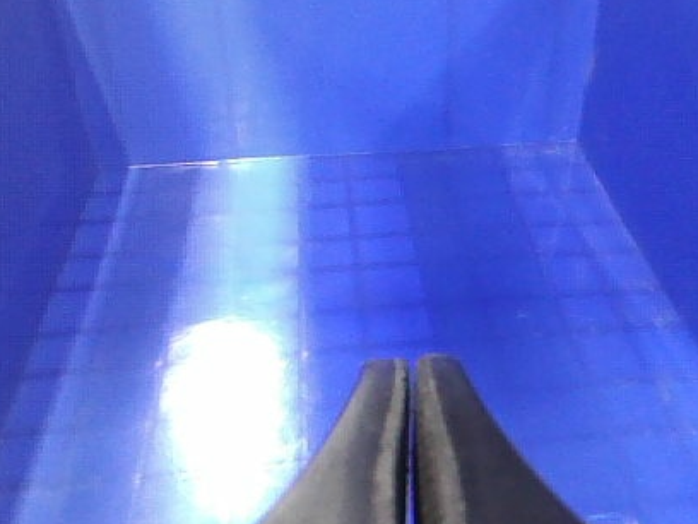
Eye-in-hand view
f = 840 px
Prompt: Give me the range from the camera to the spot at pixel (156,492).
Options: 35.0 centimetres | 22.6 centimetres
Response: 35.0 centimetres

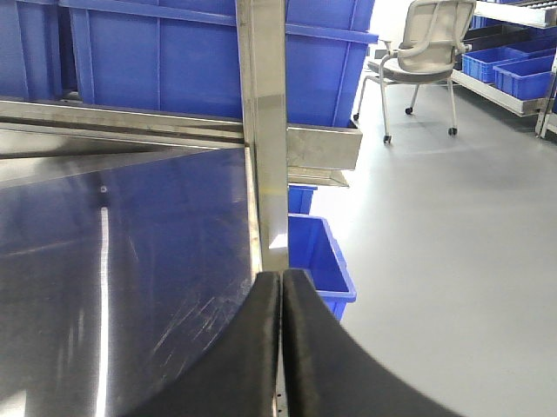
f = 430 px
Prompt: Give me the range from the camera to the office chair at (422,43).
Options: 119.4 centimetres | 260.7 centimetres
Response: 260.7 centimetres

